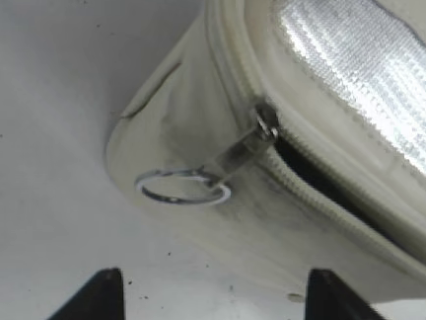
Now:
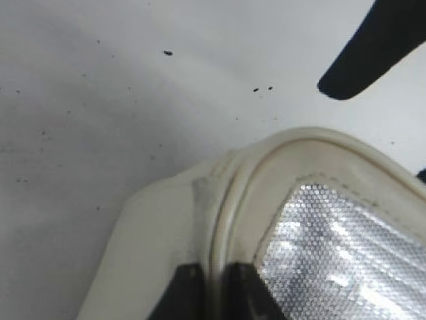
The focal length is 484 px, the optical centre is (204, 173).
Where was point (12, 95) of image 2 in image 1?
out of view
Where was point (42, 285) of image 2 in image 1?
[166, 23]
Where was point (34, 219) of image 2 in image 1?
out of view
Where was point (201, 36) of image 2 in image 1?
out of view
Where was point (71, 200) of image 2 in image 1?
out of view
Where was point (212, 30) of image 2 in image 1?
out of view
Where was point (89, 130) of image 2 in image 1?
out of view
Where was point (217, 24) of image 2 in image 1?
out of view
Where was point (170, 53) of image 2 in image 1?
out of view
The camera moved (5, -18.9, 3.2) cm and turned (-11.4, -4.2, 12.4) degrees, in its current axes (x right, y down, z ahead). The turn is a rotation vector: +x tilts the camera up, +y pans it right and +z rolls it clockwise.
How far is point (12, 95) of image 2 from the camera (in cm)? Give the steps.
In image 1: out of view, so can't triangulate
Estimated depth: about 23.6 cm
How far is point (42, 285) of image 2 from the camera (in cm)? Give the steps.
In image 1: (166, 23)
Lens distortion: small
Without the rotation = (166, 23) rotated by (11.4, 4.2, -12.4) degrees = (155, -80)
Parallax in y = -80 - 285 = -365 px
Pixels from centre = -80 - 173 = -253 px
Depth = (focal length * move down - pixels from centre * move ahead) / parallax = (484 * (-18.9) - (-253) * 3.2) / (-365) = (-9147.6 - (-809.6)) / (-365) = -8338 / (-365) = 22.8 cm
